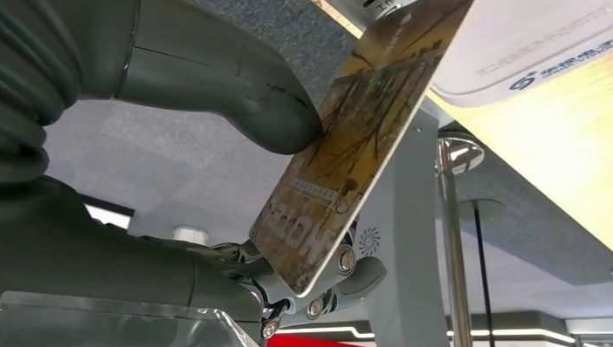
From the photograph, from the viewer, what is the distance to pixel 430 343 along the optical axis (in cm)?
98.0

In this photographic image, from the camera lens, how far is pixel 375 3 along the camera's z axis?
12.3 centimetres

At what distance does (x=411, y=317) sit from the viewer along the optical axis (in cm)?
98.2

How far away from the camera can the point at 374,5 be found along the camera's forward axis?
4.88 inches

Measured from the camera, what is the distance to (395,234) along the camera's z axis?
1086 mm

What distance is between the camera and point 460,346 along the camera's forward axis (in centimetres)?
123.5

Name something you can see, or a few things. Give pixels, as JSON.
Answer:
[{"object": "ID card", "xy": [362, 134]}]

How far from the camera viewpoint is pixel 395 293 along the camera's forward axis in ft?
3.289
